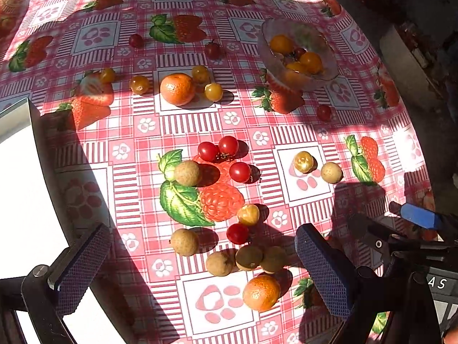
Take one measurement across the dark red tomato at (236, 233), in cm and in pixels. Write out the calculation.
Actual span: about 2.2 cm
Edge pixels: (226, 233), (249, 233)
Apparent span = 249 - 226 = 23 px
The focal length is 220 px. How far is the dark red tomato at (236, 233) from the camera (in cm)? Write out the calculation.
Distance = focal length * actual span / apparent span = 220 * 2.2 / 23 = 21.0 cm
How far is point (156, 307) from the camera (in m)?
0.18
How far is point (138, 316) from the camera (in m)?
0.17
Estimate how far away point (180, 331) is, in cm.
17.3
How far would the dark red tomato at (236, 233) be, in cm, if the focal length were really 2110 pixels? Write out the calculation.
Distance = focal length * actual span / apparent span = 2110 * 2.2 / 23 = 201.8 cm
